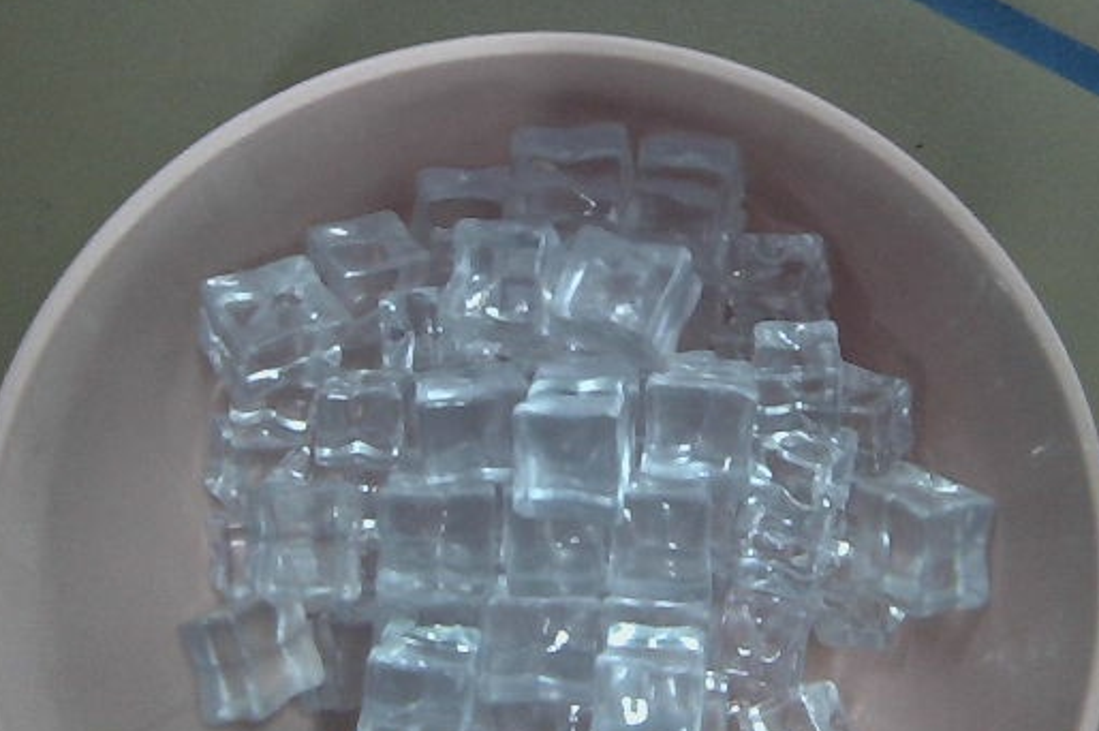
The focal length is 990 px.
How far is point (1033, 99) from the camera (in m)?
0.263
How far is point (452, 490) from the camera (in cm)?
21.0
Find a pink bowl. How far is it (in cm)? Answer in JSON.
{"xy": [84, 548], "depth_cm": 19.6}
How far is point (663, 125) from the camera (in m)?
0.197
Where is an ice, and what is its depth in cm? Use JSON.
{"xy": [255, 657], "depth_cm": 22.3}
